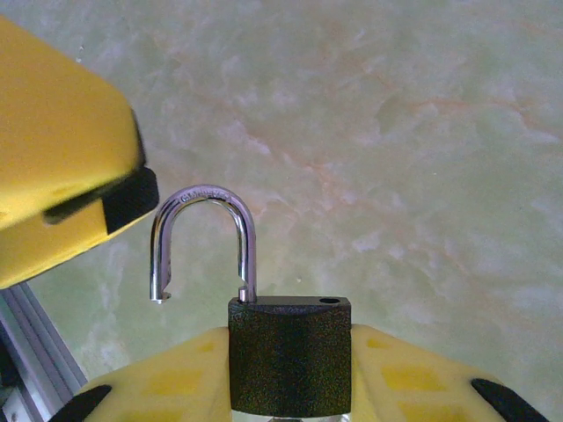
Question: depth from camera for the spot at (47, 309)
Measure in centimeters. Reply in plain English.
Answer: Close to 25.3 centimetres.

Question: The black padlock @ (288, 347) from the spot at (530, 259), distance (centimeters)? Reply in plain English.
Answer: Somewhere around 11.4 centimetres.

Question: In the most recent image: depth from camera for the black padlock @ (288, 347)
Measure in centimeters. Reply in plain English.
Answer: About 8.2 centimetres from the camera.

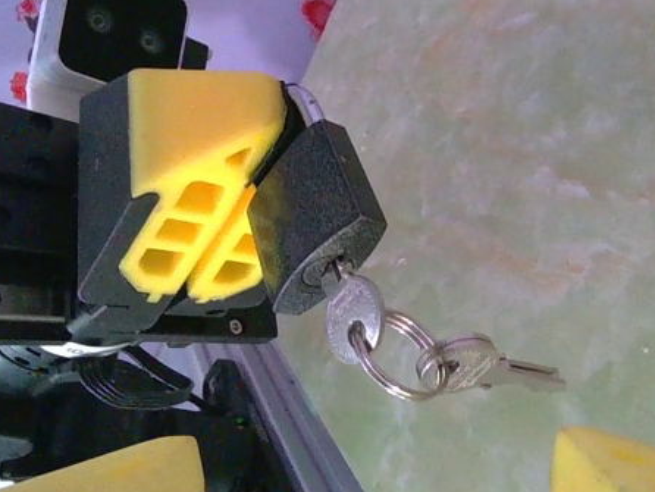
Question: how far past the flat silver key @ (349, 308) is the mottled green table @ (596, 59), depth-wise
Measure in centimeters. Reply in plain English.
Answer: Depth difference is 15.0 centimetres.

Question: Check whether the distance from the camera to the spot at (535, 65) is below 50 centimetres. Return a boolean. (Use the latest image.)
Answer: True

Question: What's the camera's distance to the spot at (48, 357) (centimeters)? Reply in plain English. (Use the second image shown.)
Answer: Estimated at 20.8 centimetres.

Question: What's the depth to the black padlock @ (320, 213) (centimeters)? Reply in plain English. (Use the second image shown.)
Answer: Maybe 11.1 centimetres.

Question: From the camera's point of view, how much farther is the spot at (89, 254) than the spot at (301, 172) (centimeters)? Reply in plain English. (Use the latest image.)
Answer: Estimated 2.5 centimetres.

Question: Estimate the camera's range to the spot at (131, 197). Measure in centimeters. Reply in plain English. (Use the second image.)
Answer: Its depth is about 13.0 centimetres.

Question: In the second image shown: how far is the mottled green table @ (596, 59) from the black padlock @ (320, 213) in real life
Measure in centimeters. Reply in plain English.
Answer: Roughly 21.1 centimetres.

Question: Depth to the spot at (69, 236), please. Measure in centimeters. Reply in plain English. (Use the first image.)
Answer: It's about 11.5 centimetres away.

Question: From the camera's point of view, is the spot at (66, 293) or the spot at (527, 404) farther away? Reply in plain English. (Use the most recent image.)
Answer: The more distant is the spot at (527, 404).

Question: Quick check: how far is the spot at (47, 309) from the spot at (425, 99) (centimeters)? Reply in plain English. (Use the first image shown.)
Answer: Just about 29.0 centimetres.

